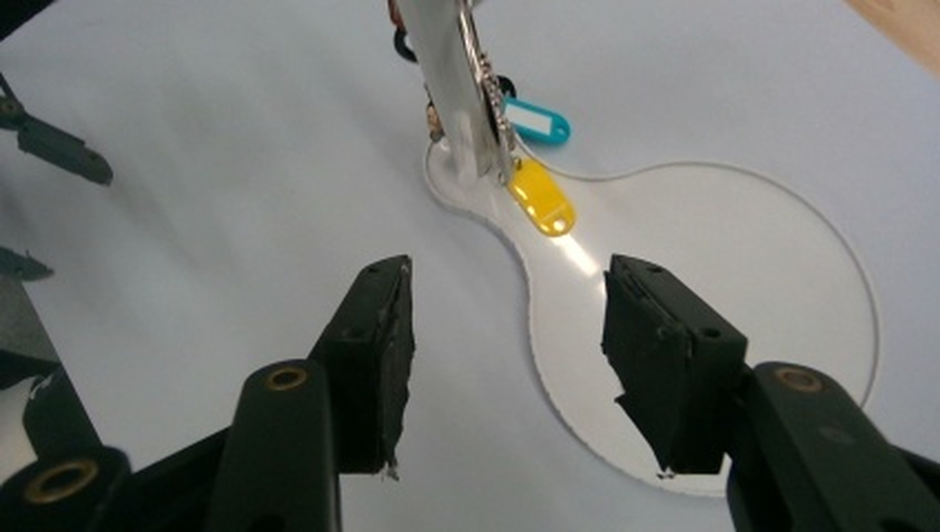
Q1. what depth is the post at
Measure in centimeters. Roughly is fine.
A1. The camera is 18 centimeters from the post.

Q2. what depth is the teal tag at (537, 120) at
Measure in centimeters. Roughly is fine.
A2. The camera is 28 centimeters from the teal tag at (537, 120).

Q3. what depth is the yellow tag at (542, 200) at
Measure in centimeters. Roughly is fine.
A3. The camera is 27 centimeters from the yellow tag at (542, 200).

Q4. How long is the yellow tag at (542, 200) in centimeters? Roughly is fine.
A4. It comes to about 5 centimeters.

